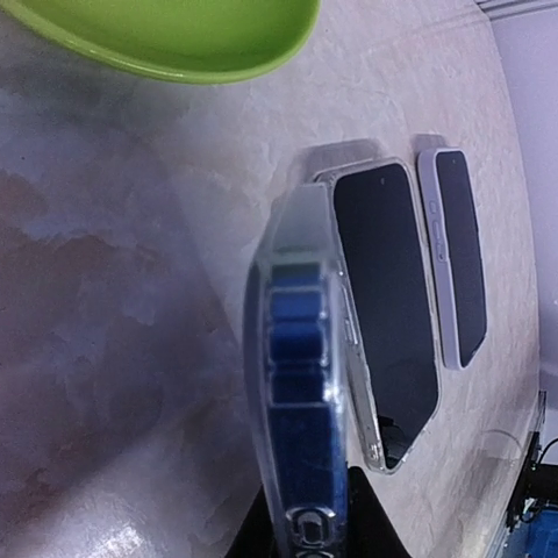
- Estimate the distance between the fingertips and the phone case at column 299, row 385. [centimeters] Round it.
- 5 cm in a straight line.
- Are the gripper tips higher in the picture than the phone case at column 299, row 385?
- No.
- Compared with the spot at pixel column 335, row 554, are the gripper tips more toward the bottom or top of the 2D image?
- The gripper tips are nearer the top of the 2D image than the spot at pixel column 335, row 554.
